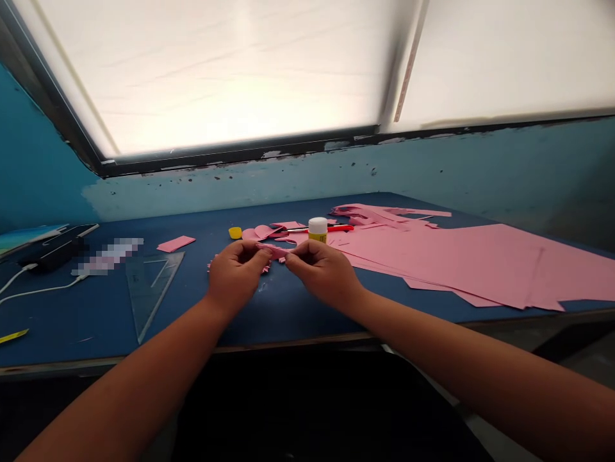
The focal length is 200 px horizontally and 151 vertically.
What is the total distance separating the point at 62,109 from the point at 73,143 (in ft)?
0.38

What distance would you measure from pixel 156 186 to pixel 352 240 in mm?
700

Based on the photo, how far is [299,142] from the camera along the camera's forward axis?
680 mm

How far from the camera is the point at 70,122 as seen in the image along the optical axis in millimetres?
432

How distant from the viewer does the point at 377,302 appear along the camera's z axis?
0.747ft

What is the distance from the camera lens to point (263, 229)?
19.39 inches

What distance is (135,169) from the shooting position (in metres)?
0.57

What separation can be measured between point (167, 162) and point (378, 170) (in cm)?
76.5

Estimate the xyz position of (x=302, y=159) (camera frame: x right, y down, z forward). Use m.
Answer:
(-0.023, -0.335, 0.734)

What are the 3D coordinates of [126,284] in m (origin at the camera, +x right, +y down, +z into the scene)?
(-0.319, 0.128, 0.288)

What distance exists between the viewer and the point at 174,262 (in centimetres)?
36.2

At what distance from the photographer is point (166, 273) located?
1.077ft

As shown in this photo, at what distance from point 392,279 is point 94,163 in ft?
3.07

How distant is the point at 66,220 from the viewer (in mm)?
555

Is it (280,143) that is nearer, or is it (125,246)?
(125,246)

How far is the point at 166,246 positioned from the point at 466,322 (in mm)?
540

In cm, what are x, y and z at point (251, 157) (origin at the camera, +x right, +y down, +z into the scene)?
(-19.3, -34.0, 67.1)

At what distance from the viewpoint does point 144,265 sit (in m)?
0.35

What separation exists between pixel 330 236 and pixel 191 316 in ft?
1.16
